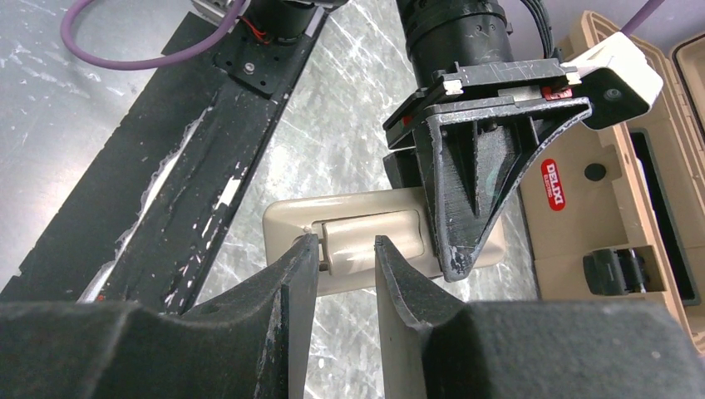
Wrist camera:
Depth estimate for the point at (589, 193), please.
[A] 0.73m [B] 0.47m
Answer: B
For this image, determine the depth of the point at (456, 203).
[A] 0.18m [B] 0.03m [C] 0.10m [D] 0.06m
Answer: A
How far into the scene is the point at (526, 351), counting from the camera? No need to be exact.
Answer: 0.03m
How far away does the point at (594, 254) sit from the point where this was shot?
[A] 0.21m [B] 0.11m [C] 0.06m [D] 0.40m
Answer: D
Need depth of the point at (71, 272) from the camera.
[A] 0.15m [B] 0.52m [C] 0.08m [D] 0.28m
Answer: D
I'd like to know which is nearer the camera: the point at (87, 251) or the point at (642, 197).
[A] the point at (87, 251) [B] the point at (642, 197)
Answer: A
